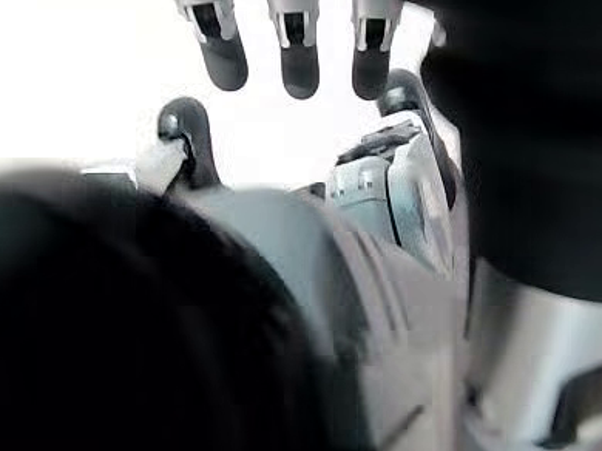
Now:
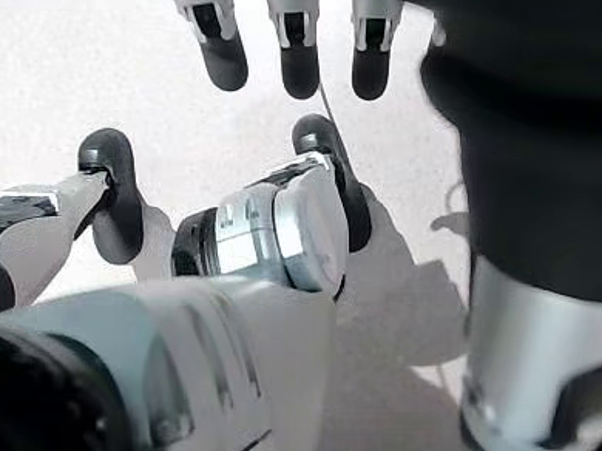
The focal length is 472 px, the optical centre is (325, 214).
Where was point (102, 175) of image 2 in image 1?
[180, 143]
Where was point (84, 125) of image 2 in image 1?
[156, 100]
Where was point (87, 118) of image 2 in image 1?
[159, 92]
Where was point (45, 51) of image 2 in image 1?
[115, 27]
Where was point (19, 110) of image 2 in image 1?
[92, 90]
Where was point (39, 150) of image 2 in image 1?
[114, 129]
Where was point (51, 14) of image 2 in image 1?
out of view
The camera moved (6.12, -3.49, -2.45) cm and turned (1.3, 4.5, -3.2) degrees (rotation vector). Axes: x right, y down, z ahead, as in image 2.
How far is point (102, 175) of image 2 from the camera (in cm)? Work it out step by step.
Same point in image 1: (180, 143)
Lens distortion: small
Without the rotation = (180, 143) rotated by (-1.3, -4.5, 3.2) degrees = (143, 143)
Parallax in x = 143 - 102 = 41 px
Pixels from centre = 143 - 325 = -182 px
Depth = (focal length * move right - pixels from centre * move ahead) / parallax = (472 * 6.12 - (-182) * (-2.45)) / 41 = (2888.64 - 445.9) / 41 = 2442.74 / 41 = 59.6 cm
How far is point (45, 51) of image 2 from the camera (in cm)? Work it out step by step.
Same point in image 1: (115, 27)
Lens distortion: too large to triangulate
Depth by eye ~ 66.6 cm
